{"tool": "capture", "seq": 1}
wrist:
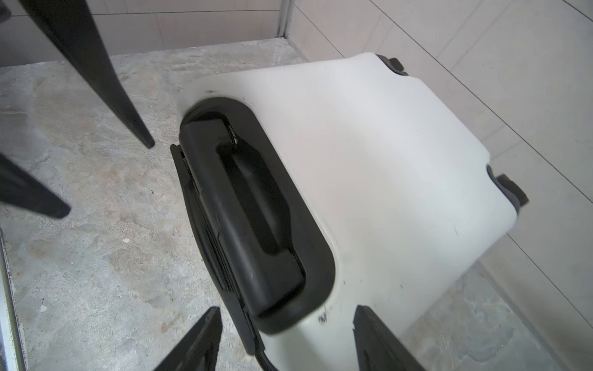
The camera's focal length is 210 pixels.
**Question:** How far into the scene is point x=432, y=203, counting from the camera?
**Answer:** ~0.203 metres

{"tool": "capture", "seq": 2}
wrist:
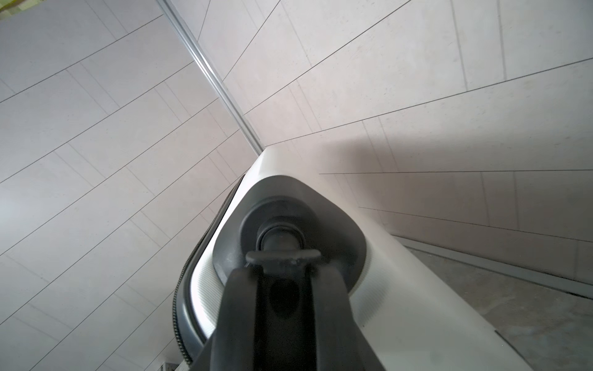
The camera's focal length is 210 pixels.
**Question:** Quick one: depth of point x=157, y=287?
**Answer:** ~0.694 metres

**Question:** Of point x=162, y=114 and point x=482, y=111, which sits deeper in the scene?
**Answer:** Point x=162, y=114

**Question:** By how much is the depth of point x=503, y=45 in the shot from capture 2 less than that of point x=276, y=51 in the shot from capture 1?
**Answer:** 0.425 metres

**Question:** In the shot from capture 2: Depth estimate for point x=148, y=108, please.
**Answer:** ~0.661 metres

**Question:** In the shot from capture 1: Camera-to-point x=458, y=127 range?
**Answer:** ~0.276 metres

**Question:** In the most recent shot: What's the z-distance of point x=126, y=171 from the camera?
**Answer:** ~0.638 metres

